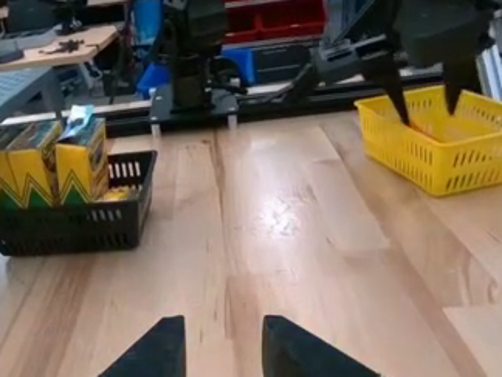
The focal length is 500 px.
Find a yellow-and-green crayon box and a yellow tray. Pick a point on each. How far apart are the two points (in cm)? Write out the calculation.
Yellow-and-green crayon box: pixel (16, 157), depth ≈ 41.3 cm
Yellow tray: pixel (471, 154), depth ≈ 42.9 cm
Gap in the image plane ≈ 38.6 cm
Depth gap = 42.9 − 41.3 = 1.6 cm
Total distance = √(gap in the image plane² + depth gap²) = √(38.6² + 1.6²) = 38.6 cm
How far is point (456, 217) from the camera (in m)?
0.421
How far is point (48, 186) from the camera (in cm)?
42.4
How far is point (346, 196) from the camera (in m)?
0.479
